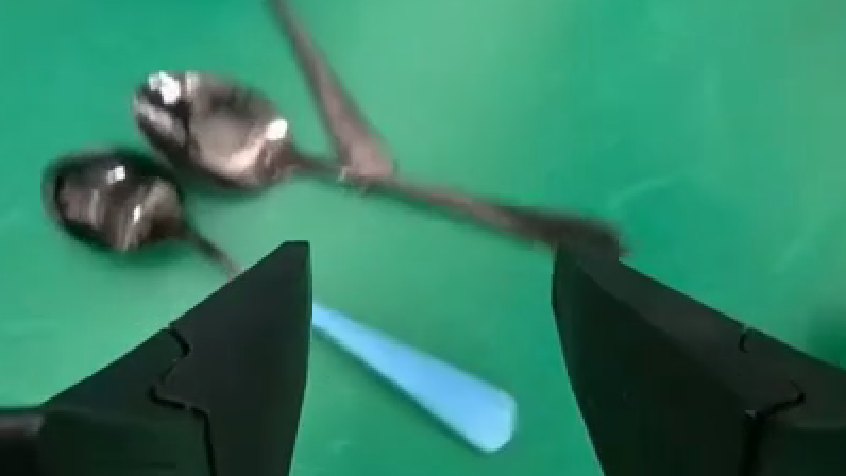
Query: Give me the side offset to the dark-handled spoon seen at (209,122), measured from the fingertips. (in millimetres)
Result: Centering the tool tip on the dark-handled spoon seen at (209,122) calls for a sideways translation of 64mm to the left.
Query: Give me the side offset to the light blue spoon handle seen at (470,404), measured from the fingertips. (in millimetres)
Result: Centering the tool tip on the light blue spoon handle seen at (470,404) calls for a sideways translation of 20mm to the right.
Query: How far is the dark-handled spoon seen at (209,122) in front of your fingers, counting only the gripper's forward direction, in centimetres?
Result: Depth-wise, along the approach, the dark-handled spoon seen at (209,122) lies in front of the fingers by 12.1cm.
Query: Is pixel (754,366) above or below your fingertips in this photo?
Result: Pixel (754,366) appears below the fingertips in the photo.
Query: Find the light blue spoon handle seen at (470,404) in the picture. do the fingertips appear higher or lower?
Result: The fingertips are higher in the picture.
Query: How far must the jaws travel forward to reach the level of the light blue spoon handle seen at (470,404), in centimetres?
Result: The forward distance from the fingertips along the approach axis to the light blue spoon handle seen at (470,404) is 7.2cm.
